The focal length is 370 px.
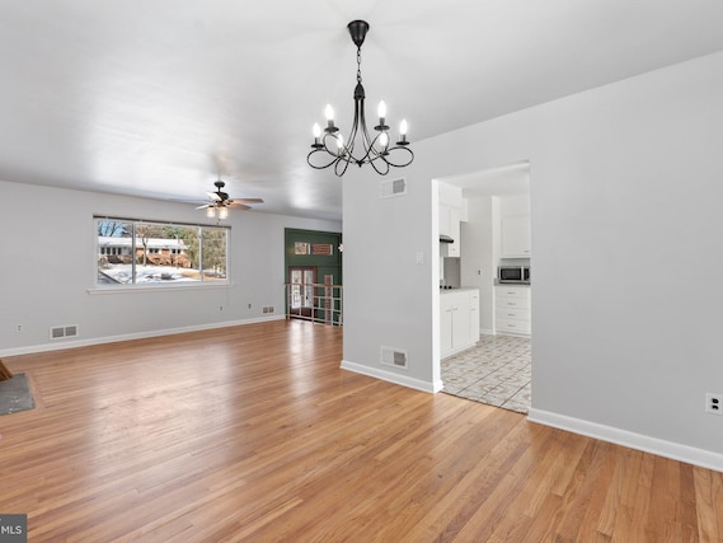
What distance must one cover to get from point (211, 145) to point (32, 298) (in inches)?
162

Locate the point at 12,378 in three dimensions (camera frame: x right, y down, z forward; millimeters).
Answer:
(-4017, 1226, 4012)

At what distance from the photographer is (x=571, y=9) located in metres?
1.85

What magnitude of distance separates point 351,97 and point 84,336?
590 cm

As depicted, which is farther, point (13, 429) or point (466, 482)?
point (13, 429)

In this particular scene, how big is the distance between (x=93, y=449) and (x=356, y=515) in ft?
6.34

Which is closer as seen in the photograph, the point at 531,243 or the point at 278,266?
the point at 531,243

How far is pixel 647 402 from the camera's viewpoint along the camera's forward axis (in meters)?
2.56

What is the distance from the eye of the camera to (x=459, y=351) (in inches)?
205

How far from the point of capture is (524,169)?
4.81m

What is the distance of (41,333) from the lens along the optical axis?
17.6ft

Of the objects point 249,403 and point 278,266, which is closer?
point 249,403

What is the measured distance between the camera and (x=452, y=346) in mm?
5007

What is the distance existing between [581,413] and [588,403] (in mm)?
99

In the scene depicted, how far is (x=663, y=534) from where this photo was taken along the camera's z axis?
1.76 meters

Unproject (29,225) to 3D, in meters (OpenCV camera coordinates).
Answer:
(-4.97, -0.68, 5.24)

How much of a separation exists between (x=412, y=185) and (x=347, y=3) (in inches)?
85.8

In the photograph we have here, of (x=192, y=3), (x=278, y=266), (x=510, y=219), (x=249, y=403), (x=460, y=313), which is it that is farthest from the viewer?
(x=278, y=266)

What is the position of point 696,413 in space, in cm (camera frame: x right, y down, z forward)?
(211, 90, 240)

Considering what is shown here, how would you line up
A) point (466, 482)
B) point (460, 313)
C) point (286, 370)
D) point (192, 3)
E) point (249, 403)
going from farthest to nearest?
point (460, 313)
point (286, 370)
point (249, 403)
point (466, 482)
point (192, 3)

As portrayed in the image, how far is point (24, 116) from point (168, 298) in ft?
14.3

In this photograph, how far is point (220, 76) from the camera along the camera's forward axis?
7.83 feet

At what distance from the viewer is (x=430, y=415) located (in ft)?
10.2
